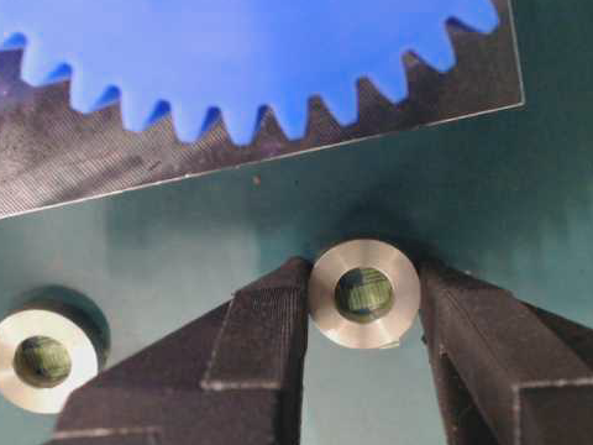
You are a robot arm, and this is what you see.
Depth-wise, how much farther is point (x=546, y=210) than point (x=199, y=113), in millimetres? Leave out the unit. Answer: 66
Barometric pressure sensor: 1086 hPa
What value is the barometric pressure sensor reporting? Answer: The barometric pressure sensor is reporting 1086 hPa.
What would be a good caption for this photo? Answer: A robot gripper closes in on a silver metal ring beside a blue gear, with another ring nearby.
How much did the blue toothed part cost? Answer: The photo can't show what the blue part cost, so I can't tell.
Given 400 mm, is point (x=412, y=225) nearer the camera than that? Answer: Yes
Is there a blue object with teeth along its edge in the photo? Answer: Yes, there is a blue toothed object in the photo.
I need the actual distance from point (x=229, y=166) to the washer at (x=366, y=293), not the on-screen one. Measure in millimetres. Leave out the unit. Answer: 46
